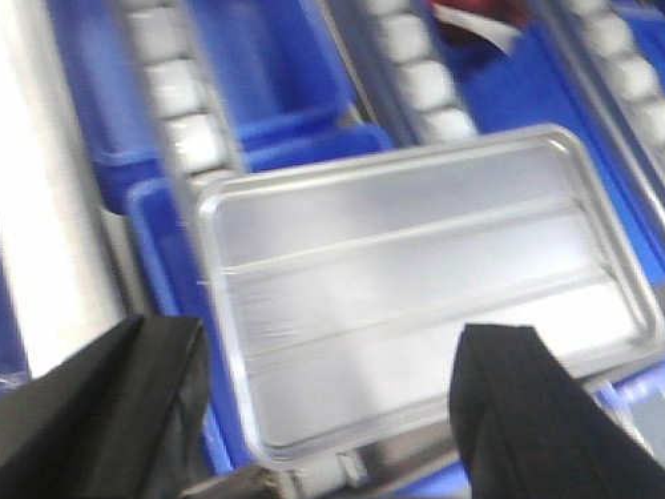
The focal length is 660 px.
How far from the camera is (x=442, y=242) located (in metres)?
0.332

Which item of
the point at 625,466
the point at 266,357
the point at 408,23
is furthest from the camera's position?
the point at 408,23

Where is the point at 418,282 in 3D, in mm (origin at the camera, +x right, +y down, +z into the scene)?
(41, 16, 321)

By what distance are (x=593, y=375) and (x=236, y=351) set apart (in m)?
0.178

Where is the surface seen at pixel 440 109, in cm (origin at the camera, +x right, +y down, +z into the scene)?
(8.3, -10.8, 50.6)

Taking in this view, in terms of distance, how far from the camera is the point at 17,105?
29.9cm

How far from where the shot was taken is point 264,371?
0.285 meters

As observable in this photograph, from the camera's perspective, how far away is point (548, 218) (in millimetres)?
353

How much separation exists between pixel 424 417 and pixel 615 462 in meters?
0.222

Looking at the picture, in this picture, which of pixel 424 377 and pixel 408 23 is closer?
pixel 424 377

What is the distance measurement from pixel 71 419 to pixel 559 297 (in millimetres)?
291

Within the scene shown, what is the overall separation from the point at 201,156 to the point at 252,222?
2.61 inches

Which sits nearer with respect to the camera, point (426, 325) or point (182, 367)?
point (182, 367)

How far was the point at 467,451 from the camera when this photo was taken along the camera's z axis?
110 mm

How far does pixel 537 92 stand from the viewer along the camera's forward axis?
2.011 ft

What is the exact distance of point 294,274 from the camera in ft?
1.001

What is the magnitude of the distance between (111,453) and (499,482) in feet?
0.166

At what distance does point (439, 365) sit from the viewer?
0.310 metres

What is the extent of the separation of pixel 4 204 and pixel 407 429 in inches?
7.84

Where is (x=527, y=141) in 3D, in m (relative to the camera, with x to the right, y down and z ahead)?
(0.109, -0.060, 0.370)

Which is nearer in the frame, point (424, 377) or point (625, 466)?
point (625, 466)

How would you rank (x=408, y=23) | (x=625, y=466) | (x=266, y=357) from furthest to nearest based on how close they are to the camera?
(x=408, y=23), (x=266, y=357), (x=625, y=466)

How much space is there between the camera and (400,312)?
1.027ft
